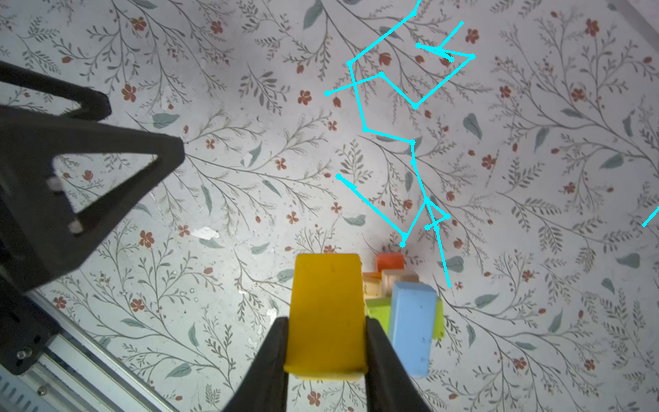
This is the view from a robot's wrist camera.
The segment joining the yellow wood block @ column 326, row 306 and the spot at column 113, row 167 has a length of 325 mm.
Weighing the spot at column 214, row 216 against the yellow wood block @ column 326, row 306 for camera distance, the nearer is the yellow wood block @ column 326, row 306.
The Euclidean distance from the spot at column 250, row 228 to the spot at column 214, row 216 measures 46 mm.
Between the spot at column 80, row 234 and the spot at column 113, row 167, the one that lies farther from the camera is the spot at column 113, row 167.
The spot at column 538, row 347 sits 294 mm from the camera.
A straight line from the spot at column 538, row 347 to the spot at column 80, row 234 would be 457 mm long.
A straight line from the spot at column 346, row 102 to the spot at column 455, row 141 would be 141 mm long.
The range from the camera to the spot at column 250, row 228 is 282 mm.
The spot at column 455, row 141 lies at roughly 282 mm from the camera.
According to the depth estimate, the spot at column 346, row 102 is 278 mm from the camera.
